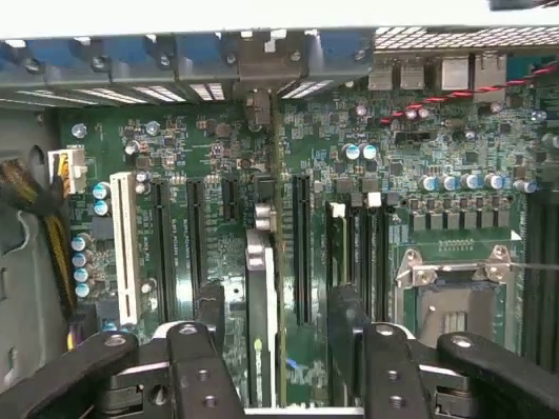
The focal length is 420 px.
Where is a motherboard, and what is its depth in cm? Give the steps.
Pixel: (385, 184)
Opposite edges: (75, 268), (526, 217)
Size in pixels = √((526 - 75)² + (268 - 217)²) = 454 px
True size ≈ 27.4 cm
Depth = focal length · true size / size in pixels = 420 · 27.4 / 454 = 25.3 cm
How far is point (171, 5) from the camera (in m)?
0.088
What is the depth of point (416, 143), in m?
0.246
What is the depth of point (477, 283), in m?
0.254
